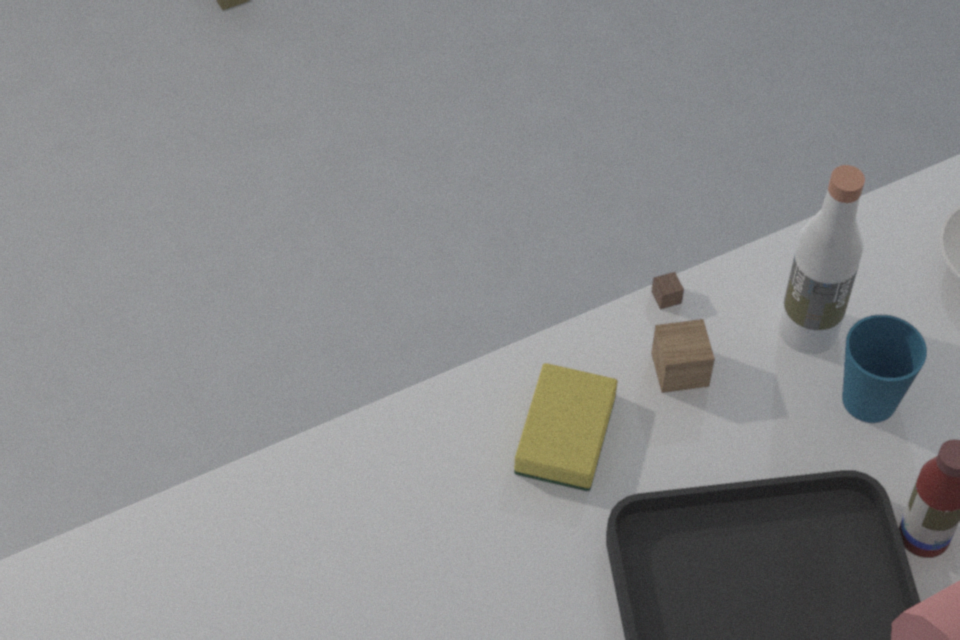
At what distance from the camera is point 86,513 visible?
2.559 m

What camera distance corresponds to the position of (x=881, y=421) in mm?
1858

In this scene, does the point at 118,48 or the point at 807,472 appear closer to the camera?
the point at 807,472

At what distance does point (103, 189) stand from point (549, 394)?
4.055ft

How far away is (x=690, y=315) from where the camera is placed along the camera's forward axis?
1929mm

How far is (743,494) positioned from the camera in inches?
70.63

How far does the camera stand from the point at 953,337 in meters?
1.918

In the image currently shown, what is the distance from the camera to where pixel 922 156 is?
9.634 feet

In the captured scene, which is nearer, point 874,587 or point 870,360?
point 874,587

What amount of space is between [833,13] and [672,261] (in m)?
0.573

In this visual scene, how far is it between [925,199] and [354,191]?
1078mm

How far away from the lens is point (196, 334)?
272.7cm

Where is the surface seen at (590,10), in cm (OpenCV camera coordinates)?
(17.5, -49.0, 310.3)

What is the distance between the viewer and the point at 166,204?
2862 millimetres

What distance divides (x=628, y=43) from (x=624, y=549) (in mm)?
1444

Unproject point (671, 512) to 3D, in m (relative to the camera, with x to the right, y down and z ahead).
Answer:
(0.175, 0.176, 1.795)
